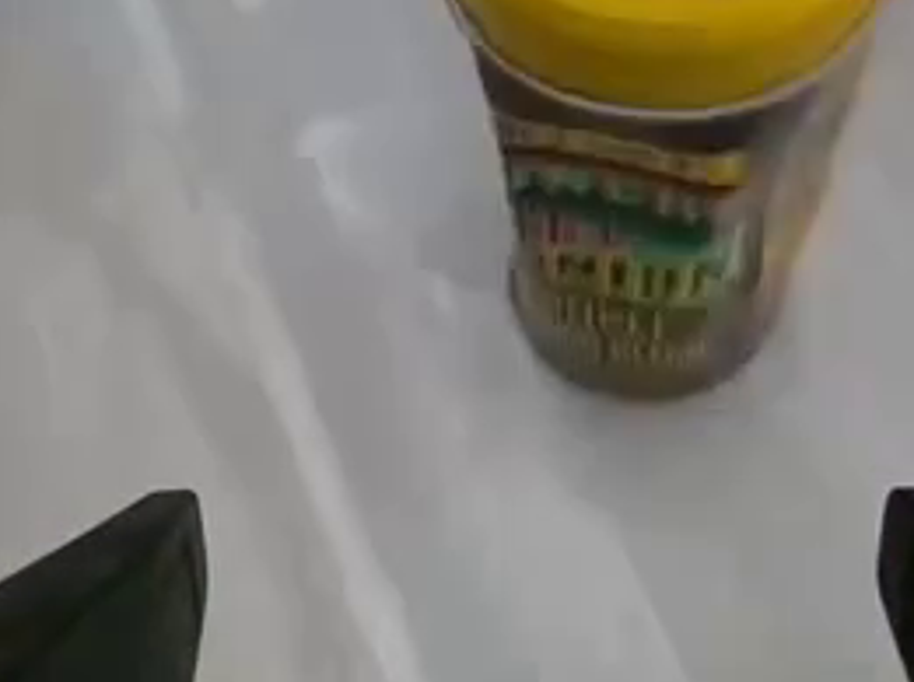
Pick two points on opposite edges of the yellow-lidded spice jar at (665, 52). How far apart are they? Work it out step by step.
Real size ≈ 3.9 cm
Opposite edges: (478, 52), (863, 52)
Size in the image = 863 - 478 = 385 px
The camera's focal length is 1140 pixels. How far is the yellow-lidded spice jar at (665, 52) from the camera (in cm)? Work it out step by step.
Depth = focal length · real size / size in the image = 1140 · 3.9 / 385 = 11.5 cm
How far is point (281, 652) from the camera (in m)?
0.200
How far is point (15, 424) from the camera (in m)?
0.224
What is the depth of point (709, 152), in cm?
12.2
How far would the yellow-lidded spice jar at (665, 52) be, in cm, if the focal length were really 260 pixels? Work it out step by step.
Depth = focal length · real size / size in the image = 260 · 3.9 / 385 = 2.6 cm
